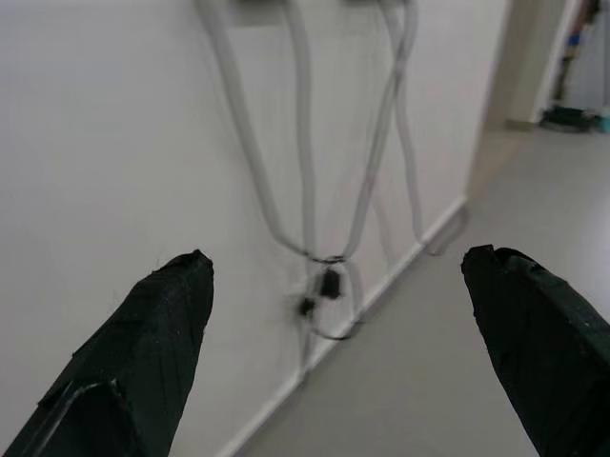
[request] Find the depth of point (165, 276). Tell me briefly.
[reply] 87 millimeters from the camera.
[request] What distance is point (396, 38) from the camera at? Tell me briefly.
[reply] Point (396, 38) sits about 665 millimeters away.
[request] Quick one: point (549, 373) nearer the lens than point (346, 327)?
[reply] yes
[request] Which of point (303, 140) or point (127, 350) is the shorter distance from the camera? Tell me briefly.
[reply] That would be point (127, 350).
